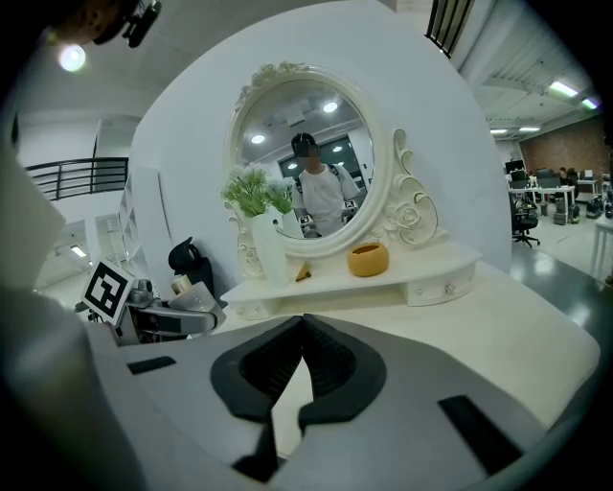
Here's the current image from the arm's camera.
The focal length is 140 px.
**Question:** Can you tell how much farther the camera is from point (281, 123) than from point (375, 193)? Give it in centimeters. Return JSON.
**Answer:** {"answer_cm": 8.8}

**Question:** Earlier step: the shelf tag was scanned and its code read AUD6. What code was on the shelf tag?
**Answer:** AUD6

**Question:** Point (261, 177): less than 73 centimeters from camera? Return JSON.
**Answer:** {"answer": true}

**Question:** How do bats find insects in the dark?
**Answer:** Many bats use echolocation, making calls and listening for the echoes.

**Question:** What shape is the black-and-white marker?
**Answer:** The marker is square.

**Question:** What's the distance from my viewpoint to point (340, 117)? Give it in centimeters. Return JSON.
**Answer:** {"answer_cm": 35.6}

**Question:** Range to the spot near (195, 297)? Give it in centimeters. Return JSON.
**Answer:** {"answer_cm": 17.4}

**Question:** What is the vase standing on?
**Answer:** It is standing on the raised shelf of a cream-white dressing table.

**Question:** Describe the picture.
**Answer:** A gripper points at a white dressing table with an ornate mirror, a vase of flowers and an orange-brown bowl-like object, with an office area in the background.

